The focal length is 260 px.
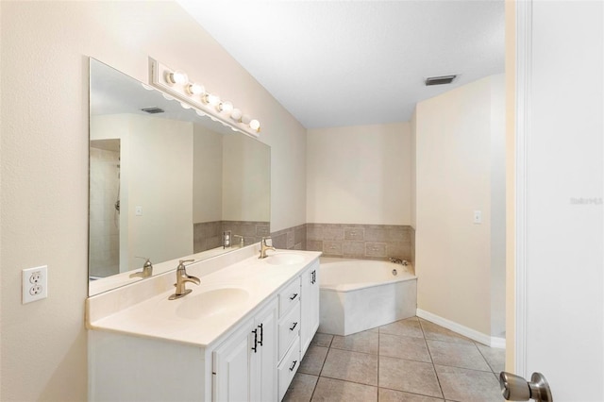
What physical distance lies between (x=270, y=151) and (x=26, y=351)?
7.22ft

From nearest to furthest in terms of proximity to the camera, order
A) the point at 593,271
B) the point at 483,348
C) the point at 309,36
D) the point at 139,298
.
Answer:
1. the point at 593,271
2. the point at 139,298
3. the point at 309,36
4. the point at 483,348

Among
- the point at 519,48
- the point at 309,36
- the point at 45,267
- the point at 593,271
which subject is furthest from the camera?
the point at 309,36

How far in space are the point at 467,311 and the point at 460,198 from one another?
1127 millimetres

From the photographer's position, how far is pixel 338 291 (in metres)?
2.68

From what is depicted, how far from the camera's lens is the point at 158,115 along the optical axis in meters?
1.45

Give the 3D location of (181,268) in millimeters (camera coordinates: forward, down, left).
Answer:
(1411, 363, 648)

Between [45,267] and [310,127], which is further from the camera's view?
[310,127]

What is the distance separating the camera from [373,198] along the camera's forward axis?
3.81 meters

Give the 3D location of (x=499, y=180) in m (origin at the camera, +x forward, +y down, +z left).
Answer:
(2.42, -0.19, -1.83)

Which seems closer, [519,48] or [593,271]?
[593,271]

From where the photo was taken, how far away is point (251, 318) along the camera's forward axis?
48.3 inches

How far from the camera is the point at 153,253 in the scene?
4.63 feet

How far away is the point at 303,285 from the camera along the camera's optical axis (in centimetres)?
203

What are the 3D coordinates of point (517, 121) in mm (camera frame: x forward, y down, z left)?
(597, -182, -491)

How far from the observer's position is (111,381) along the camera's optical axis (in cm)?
103

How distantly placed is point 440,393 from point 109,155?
249 centimetres

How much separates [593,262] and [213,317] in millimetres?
1149

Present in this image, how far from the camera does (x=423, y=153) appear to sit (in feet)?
9.94

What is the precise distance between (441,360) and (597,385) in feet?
7.36

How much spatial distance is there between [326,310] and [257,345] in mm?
1551

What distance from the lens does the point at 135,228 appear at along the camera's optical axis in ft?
4.35

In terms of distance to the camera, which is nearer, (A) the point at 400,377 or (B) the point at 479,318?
(A) the point at 400,377
